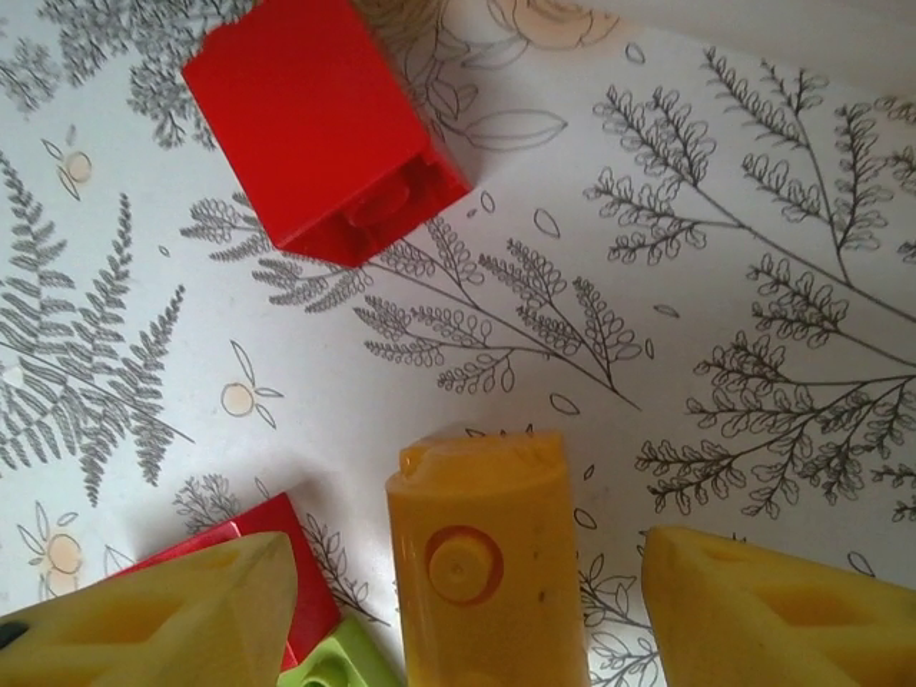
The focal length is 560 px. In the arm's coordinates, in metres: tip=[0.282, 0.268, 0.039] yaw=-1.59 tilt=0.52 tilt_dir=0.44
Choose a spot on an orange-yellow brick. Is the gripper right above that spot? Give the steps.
Orange-yellow brick: pixel (487, 574)
Where the gripper would land: (469, 556)
Offset right in the image: about 0.004 m
Offset up in the image: about -0.001 m
Image right, in the arm's axes = (cos(yaw), sin(yaw)) = (cos(-1.59), sin(-1.59)) = (-0.019, -1.000)
Image up, in the arm's axes = (-sin(yaw), cos(yaw)) = (1.000, -0.019)
Move = offset right * image right + offset up * image up = 0.004 * (-0.019, -1.000) + (-0.001) * (1.000, -0.019) = (-0.001, -0.004) m
New position = tip + move = (0.282, 0.268) + (-0.001, -0.004) = (0.281, 0.264) m
Distance to move = sqrt((-0.001)^2 + (-0.004)^2) = 0.004 m
Lined up (within 0.02 m)? 0.004 < 0.02, so yes
